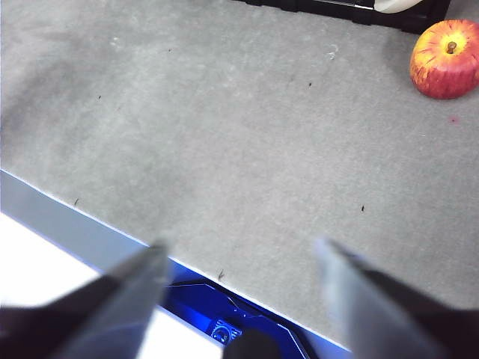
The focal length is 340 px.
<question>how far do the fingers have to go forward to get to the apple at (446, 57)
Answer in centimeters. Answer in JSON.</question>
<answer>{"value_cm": 23.7}</answer>
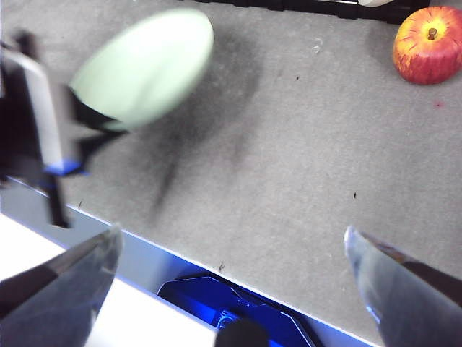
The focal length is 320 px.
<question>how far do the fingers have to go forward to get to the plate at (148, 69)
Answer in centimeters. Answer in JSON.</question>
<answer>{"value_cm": 35.5}</answer>
